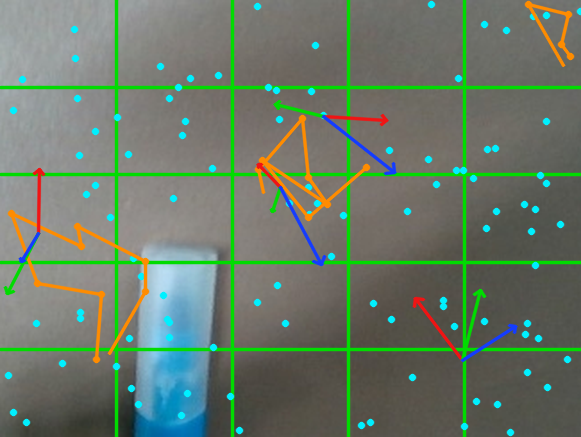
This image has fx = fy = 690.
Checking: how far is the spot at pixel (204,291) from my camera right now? 14.5 centimetres
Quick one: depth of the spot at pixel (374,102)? 14.3 centimetres
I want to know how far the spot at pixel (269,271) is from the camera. 15.0 centimetres
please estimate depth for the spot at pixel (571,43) 14.3 centimetres
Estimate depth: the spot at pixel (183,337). 14.4 centimetres
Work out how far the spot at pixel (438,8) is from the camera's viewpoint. 14.0 centimetres
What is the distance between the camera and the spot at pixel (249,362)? 15.4 centimetres
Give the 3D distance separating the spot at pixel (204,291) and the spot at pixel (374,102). 5.2 centimetres
